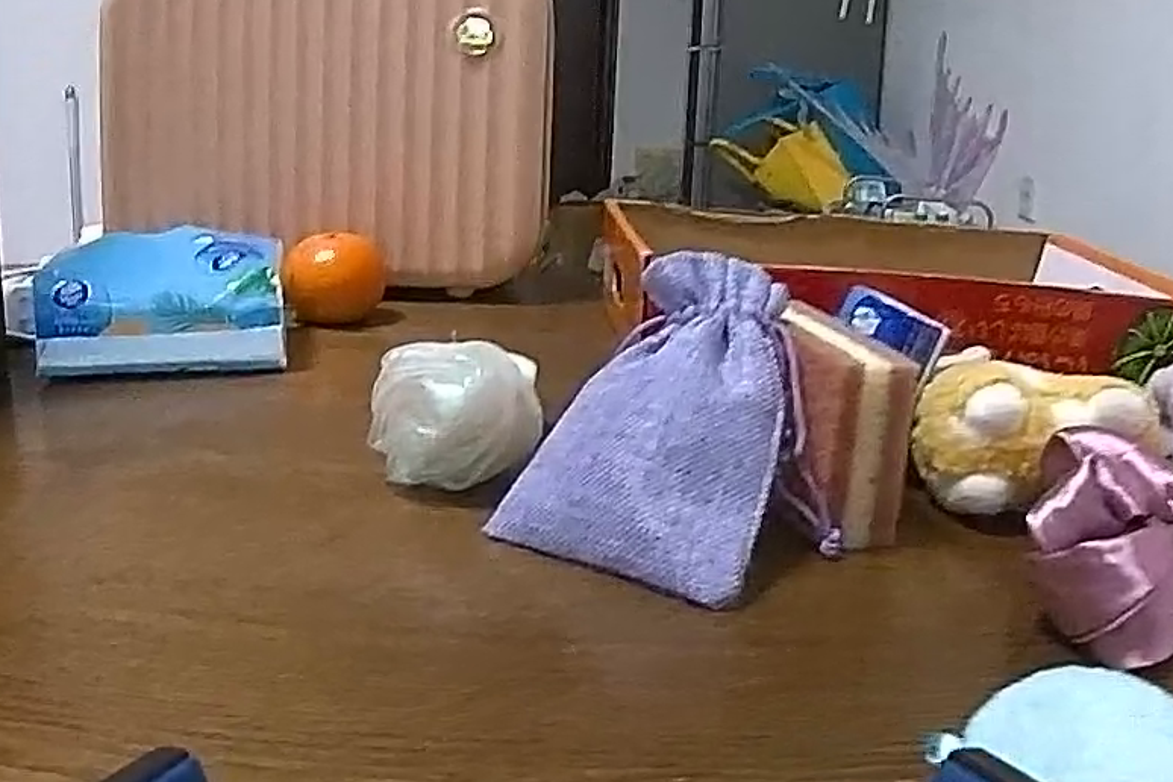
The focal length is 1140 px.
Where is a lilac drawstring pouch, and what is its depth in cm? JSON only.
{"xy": [656, 482], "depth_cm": 36.7}
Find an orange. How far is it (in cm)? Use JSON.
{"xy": [337, 270], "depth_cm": 65.9}
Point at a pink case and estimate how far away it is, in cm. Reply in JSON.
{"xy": [303, 78], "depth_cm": 68.6}
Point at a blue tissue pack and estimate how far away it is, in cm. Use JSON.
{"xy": [185, 297], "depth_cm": 54.8}
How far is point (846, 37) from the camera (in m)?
3.08
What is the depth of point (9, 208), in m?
2.79
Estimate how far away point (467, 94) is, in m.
0.69
